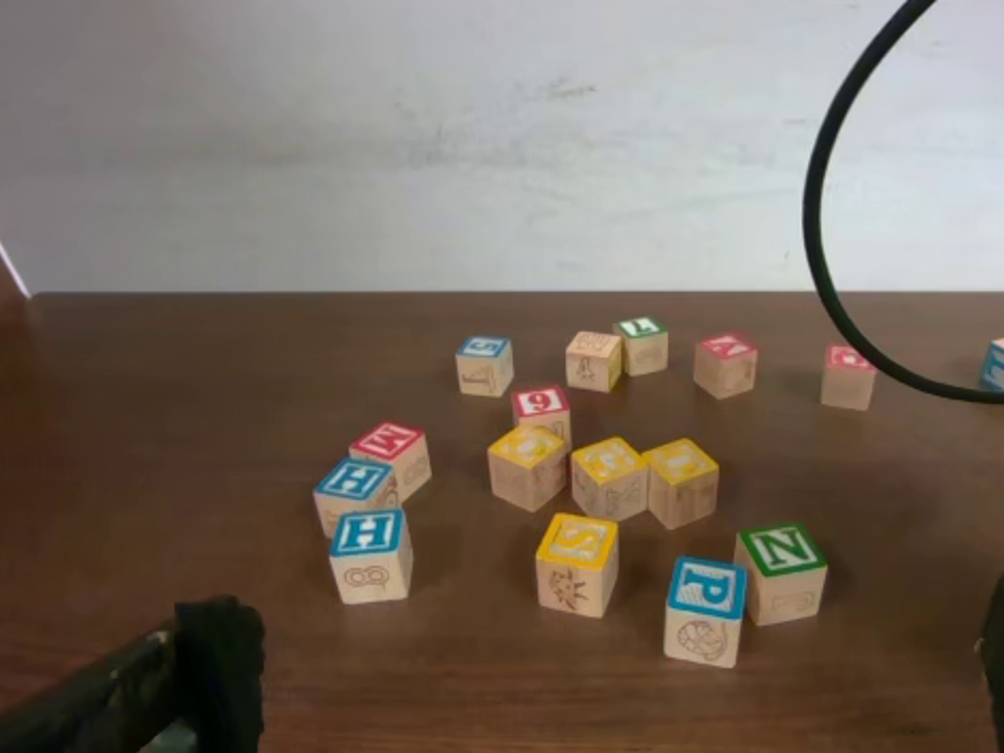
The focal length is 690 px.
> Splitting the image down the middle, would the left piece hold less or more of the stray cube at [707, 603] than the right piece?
less
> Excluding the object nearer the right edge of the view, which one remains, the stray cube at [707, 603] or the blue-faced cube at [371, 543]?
the blue-faced cube
